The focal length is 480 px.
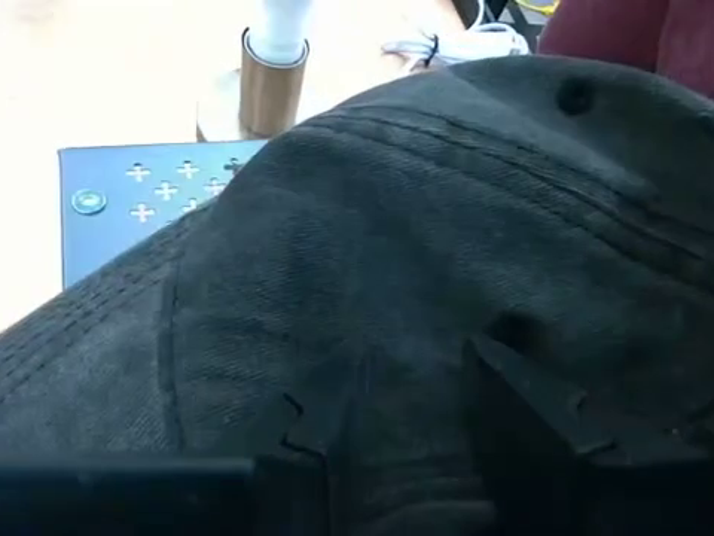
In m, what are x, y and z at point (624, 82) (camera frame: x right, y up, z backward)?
(0.058, 0.040, -0.103)

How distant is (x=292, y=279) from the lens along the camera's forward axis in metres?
0.106

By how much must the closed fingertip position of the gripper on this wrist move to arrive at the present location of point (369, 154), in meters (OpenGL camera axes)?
(-0.009, 0.046, -0.002)

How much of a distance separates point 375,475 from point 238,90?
308 millimetres

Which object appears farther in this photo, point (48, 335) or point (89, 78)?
point (89, 78)

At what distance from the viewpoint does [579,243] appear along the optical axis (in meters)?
0.099

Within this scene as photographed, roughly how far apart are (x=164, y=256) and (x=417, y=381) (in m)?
0.066

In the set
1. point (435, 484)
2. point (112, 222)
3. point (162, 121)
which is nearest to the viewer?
point (435, 484)

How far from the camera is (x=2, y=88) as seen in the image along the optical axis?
12.33 inches

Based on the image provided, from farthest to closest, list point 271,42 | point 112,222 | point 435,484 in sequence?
point 271,42, point 112,222, point 435,484

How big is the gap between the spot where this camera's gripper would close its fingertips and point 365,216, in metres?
0.033

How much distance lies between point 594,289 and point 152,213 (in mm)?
130

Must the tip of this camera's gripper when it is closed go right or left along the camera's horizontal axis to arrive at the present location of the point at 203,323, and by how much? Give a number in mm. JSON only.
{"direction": "left", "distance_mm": 45}

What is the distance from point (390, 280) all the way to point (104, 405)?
64 millimetres

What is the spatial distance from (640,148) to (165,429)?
114mm

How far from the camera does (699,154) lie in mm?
94

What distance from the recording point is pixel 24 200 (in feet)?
0.932

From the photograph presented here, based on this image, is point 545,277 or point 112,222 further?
point 112,222

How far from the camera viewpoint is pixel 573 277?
9.7cm

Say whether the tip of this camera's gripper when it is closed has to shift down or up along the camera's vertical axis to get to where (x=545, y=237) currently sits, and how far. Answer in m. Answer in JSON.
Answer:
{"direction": "up", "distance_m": 0.026}

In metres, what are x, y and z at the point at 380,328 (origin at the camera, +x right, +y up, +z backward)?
(0.005, -0.013, -0.102)

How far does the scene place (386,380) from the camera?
9.8cm

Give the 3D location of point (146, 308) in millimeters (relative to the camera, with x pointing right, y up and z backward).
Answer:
(-47, -9, -106)

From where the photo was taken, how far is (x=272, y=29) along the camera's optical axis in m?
0.269

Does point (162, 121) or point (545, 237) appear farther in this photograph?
point (162, 121)

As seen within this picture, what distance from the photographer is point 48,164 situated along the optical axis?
29.7cm

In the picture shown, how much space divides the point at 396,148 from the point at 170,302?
0.061 meters
